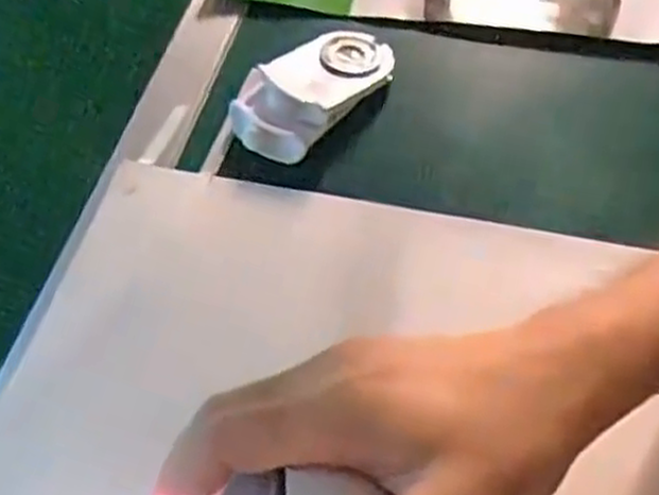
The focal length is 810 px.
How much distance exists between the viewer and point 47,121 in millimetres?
935

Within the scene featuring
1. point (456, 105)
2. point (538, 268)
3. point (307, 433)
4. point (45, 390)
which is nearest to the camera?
point (307, 433)

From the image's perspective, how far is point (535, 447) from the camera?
24.5 centimetres

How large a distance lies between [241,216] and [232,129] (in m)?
0.060

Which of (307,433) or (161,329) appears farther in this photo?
(161,329)

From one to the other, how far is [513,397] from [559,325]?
4.5 cm

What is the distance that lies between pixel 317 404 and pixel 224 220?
241 mm

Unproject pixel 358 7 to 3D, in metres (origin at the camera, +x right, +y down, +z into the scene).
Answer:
(0.020, -0.164, 0.555)

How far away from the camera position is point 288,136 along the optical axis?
1.561 ft

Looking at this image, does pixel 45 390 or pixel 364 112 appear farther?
pixel 364 112

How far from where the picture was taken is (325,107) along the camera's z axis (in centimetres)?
47.7

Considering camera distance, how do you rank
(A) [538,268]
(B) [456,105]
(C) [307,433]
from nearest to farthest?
(C) [307,433]
(A) [538,268]
(B) [456,105]

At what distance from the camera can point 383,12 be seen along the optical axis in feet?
1.805

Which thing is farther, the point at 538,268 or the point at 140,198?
the point at 140,198

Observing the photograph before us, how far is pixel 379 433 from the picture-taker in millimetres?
247

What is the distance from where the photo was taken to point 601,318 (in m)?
0.277

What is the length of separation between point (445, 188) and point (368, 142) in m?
0.062

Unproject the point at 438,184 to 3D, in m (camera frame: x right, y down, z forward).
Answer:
(0.075, -0.043, 0.557)

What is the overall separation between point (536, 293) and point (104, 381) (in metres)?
0.252

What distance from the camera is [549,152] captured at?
1.765 feet

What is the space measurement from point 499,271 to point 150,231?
0.207m

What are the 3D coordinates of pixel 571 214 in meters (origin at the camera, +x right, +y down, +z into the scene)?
(0.167, -0.023, 0.557)

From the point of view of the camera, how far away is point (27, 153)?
0.903 meters
